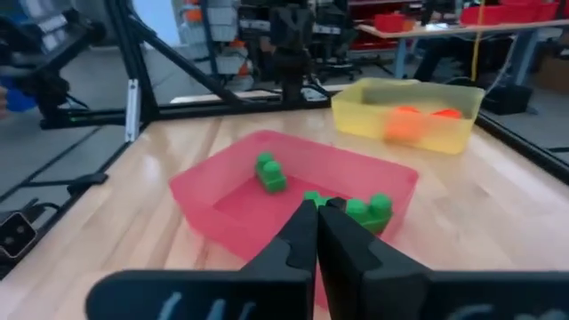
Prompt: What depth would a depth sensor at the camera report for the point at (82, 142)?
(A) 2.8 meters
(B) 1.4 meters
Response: A

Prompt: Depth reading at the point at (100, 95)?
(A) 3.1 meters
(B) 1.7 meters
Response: A

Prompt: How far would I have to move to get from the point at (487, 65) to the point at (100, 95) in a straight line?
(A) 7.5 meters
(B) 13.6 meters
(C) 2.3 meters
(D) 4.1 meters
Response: D

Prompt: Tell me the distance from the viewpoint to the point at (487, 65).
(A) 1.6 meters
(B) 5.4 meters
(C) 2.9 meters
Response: C

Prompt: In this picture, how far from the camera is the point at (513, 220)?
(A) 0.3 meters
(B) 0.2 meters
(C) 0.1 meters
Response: A

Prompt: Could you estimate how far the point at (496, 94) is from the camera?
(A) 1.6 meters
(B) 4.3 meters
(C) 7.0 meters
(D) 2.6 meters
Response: D

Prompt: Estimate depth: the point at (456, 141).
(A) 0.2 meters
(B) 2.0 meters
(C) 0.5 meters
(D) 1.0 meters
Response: C

